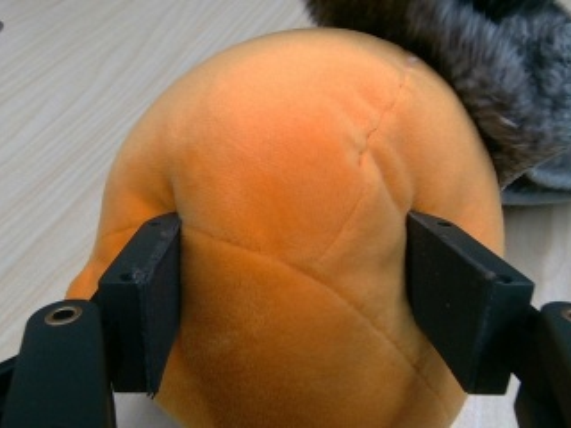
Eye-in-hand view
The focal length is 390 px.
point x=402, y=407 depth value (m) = 0.086
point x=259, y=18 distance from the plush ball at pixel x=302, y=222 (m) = 0.292
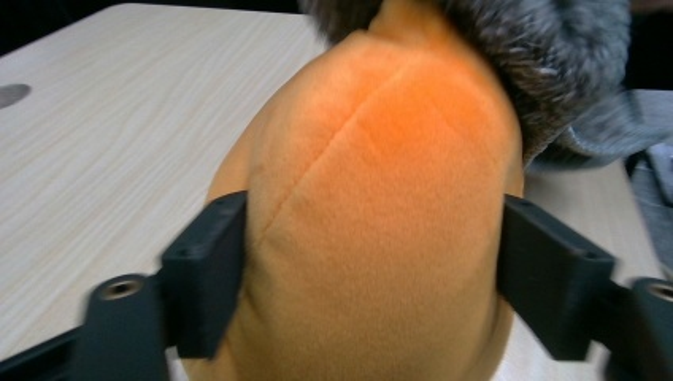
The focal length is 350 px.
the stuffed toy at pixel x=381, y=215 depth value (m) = 0.072
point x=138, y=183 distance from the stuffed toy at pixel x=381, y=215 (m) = 0.216
